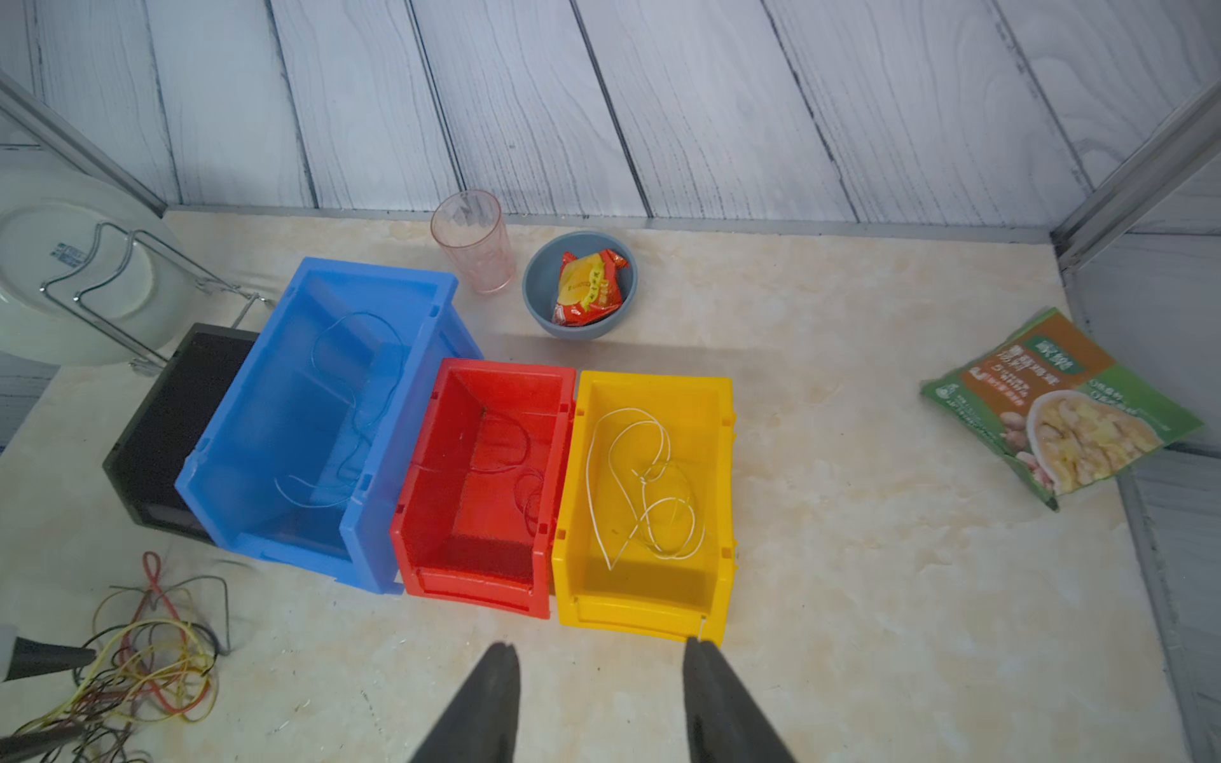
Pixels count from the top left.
Q: Can you measure the blue bin at pixel (290, 547) to the red bin at pixel (475, 587)?
A: The Euclidean distance from the blue bin at pixel (290, 547) to the red bin at pixel (475, 587) measures 156 mm.
Q: Planning a pinch grasp on the yellow bin at pixel (634, 615): how wide is it?
A: Edge to edge, the yellow bin at pixel (634, 615) spans 119 mm.
